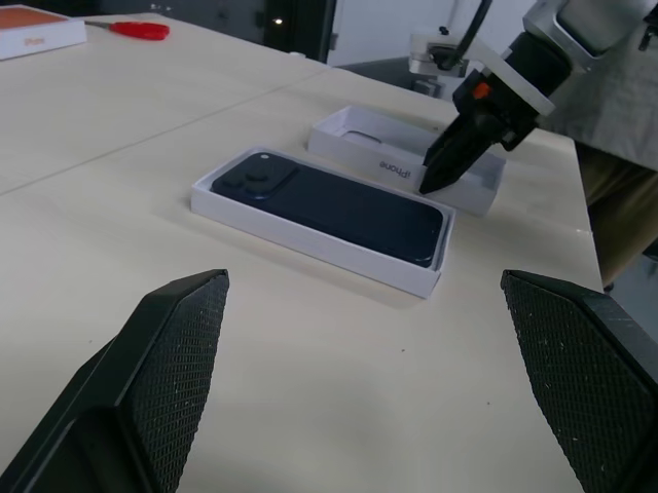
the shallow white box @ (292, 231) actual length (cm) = 17.0
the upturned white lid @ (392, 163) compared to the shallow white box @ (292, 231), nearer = shallow white box
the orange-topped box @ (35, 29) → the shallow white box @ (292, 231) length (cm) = 45.8
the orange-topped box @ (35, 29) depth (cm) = 46.7
